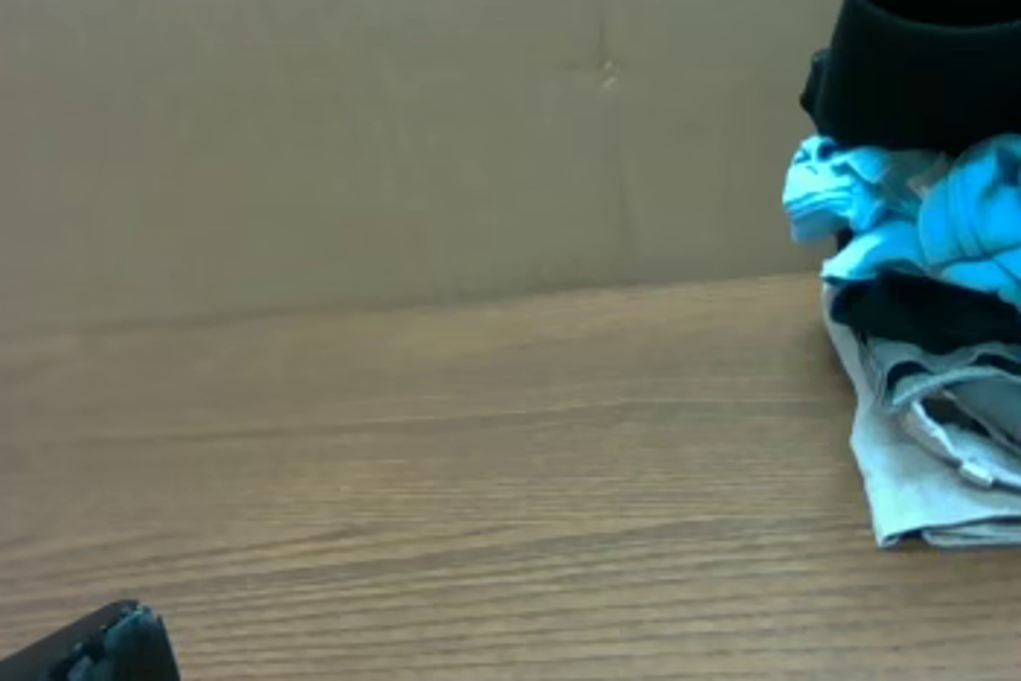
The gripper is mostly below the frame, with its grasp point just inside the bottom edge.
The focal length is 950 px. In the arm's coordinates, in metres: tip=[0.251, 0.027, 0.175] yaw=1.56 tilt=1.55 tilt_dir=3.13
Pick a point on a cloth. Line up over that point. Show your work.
Cloth: at (999, 39)
Spot straight below the gripper: below the picture
Error right in the picture ~ 0.121 m
Error up in the picture ~ 0.230 m
Picture right, in the arm's axes = (cos(yaw), sin(yaw)) = (cos(1.56), sin(1.56)) = (0.011, 1.000)
Picture up, in the arm's axes = (-sin(yaw), cos(yaw)) = (-1.000, 0.011)
Move = error right * picture right + error up * picture up = 0.121 * (0.011, 1.000) + 0.230 * (-1.000, 0.011) = (-0.229, 0.124) m
Goal = tip + move = (0.251, 0.027) + (-0.229, 0.124) = (0.022, 0.151) m
Distance to move = sqrt((-0.229)**2 + 0.124**2) = 0.260 m
Lined up before the move (within 0.02 m)? 0.260 >= 0.02, so no
